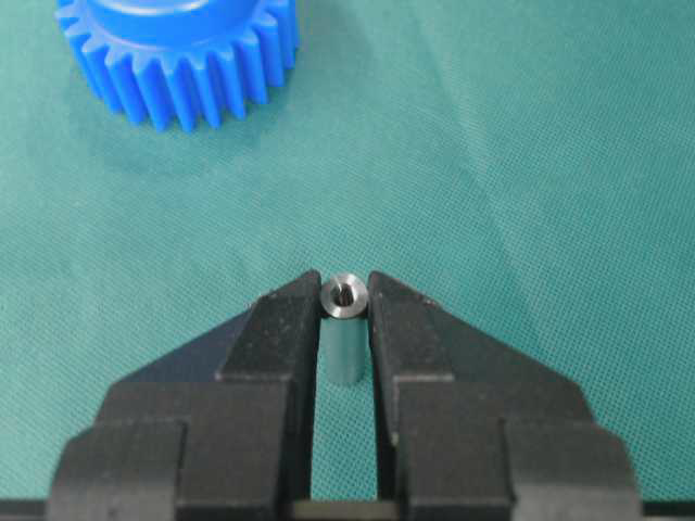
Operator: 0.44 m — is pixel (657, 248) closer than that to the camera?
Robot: yes
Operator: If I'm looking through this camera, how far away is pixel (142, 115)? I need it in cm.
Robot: That's 24.3 cm.
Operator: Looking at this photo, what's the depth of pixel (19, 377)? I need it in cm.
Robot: Looks like 20.2 cm.
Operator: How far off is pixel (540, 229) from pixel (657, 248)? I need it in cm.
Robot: 3.7 cm or so.
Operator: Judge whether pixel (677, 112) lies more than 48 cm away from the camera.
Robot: no
